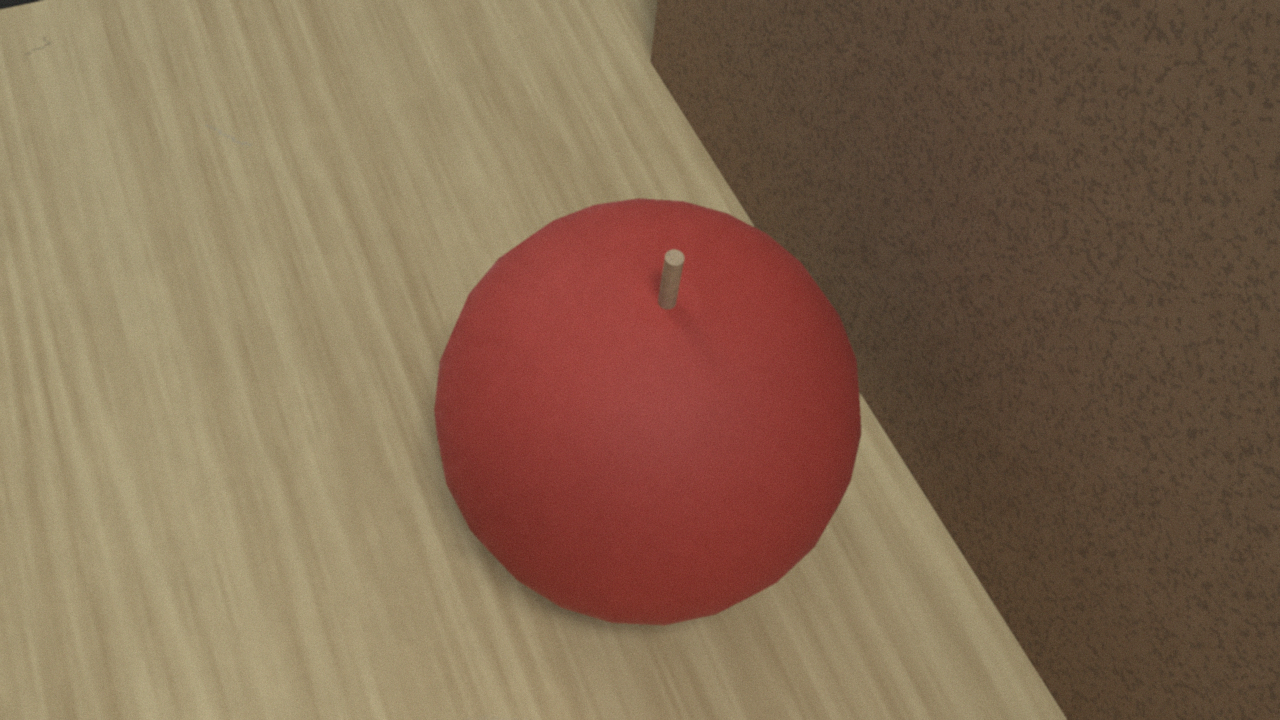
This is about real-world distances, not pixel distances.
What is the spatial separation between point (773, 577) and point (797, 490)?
1.7 centimetres

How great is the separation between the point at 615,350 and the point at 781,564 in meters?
0.04

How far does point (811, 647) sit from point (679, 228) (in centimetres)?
7.5

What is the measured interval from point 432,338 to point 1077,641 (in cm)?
12.1

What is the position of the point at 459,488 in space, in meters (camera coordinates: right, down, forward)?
(-0.026, 0.018, 0.190)

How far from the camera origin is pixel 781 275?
0.19m

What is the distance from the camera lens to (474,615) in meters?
0.22

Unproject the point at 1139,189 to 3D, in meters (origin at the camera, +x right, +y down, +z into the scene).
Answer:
(0.059, -0.020, 0.156)

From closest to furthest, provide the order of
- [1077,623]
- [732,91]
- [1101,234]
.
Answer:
1. [1101,234]
2. [1077,623]
3. [732,91]

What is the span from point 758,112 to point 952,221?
0.192 ft

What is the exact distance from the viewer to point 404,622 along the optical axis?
0.703 feet

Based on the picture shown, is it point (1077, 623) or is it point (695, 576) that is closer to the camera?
point (695, 576)

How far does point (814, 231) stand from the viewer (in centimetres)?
23.8

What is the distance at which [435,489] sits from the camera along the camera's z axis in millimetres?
227

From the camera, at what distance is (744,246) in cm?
18.9

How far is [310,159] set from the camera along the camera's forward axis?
0.858 ft

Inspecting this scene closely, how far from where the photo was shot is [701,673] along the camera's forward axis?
0.701ft

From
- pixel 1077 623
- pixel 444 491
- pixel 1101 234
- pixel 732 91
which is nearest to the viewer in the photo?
pixel 1101 234

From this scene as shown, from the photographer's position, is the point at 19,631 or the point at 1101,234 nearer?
the point at 1101,234

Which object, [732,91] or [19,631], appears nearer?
[19,631]

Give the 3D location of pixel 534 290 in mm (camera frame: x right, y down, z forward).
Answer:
(-15, -10, 183)

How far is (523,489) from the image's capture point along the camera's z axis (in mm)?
178
